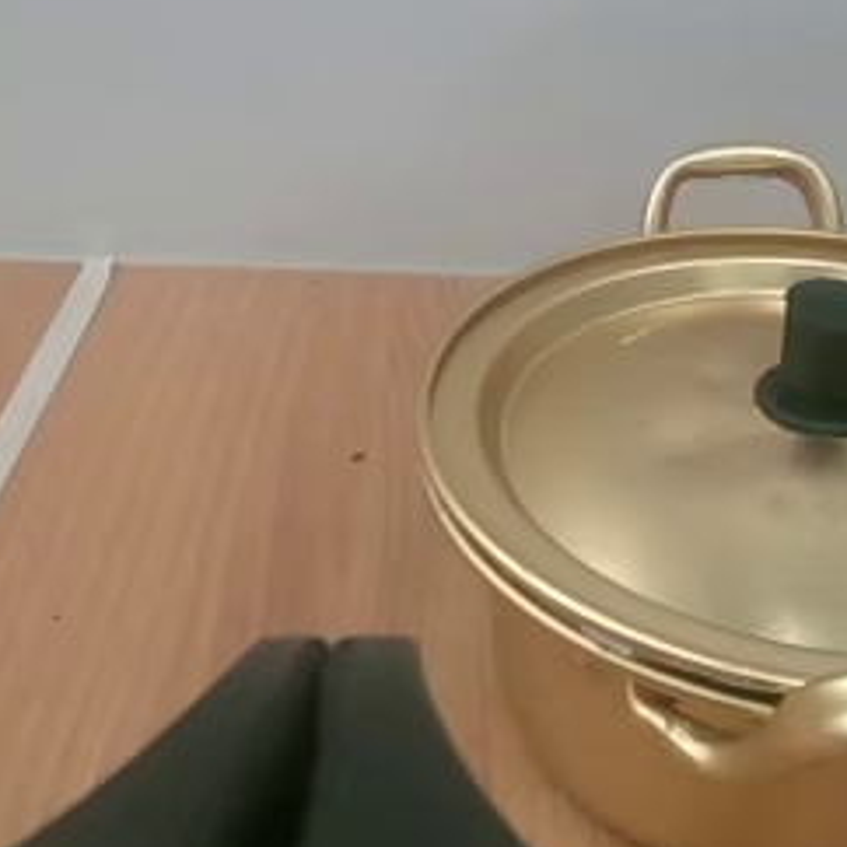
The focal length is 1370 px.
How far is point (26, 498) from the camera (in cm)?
37.8
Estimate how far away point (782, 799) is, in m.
0.242
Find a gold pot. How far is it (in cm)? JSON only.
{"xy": [845, 530], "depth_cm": 25.6}
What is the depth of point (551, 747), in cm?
28.3
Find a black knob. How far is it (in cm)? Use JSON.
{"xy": [838, 330], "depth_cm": 26.5}
